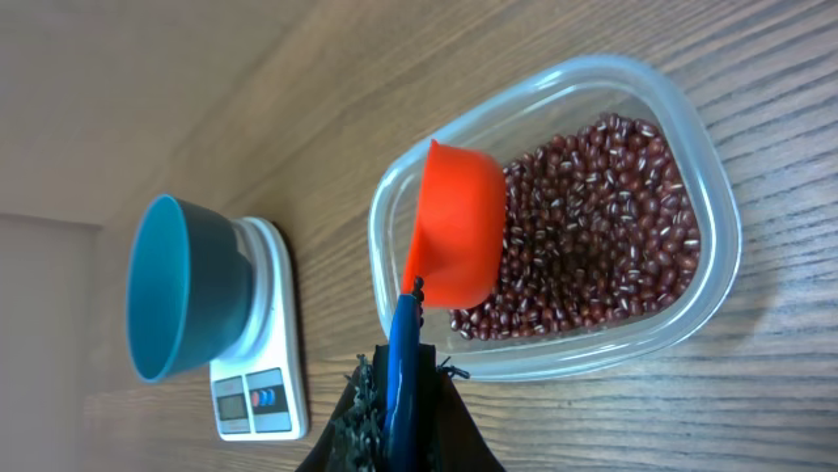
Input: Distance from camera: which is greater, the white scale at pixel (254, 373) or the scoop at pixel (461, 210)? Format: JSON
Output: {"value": "white scale"}
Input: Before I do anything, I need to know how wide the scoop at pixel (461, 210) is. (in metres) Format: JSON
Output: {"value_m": 0.030}
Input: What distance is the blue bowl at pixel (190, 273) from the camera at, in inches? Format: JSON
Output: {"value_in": 13.0}
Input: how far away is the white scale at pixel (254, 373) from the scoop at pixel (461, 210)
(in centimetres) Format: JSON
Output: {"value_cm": 34.7}
